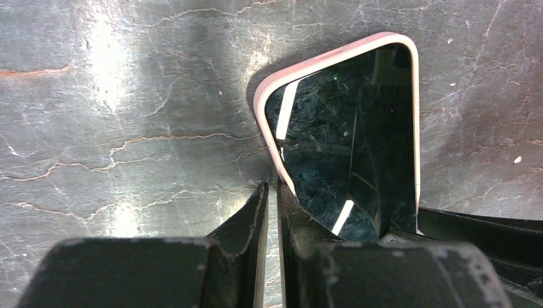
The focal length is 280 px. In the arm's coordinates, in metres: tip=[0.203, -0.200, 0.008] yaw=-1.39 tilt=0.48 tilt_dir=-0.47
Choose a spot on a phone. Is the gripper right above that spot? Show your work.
Phone: at (336, 102)
Where the gripper would land: (270, 186)
Error right in the picture ≈ 0.029 m
Error up in the picture ≈ 0.048 m
Picture right, in the arm's axes = (cos(yaw), sin(yaw)) = (cos(-1.39), sin(-1.39)) = (0.180, -0.984)
Picture up, in the arm's axes = (-sin(yaw), cos(yaw)) = (0.984, 0.180)
Move = error right × picture right + error up × picture up = 0.029 × (0.180, -0.984) + 0.048 × (0.984, 0.180) = (0.052, -0.020) m
New position = tip + move = (0.203, -0.200) + (0.052, -0.020) = (0.255, -0.220) m
Length of the move = √(0.052² + (-0.020)²) = 0.056 m
Lined up (within 0.02 m)? 0.056 ≥ 0.02, so no
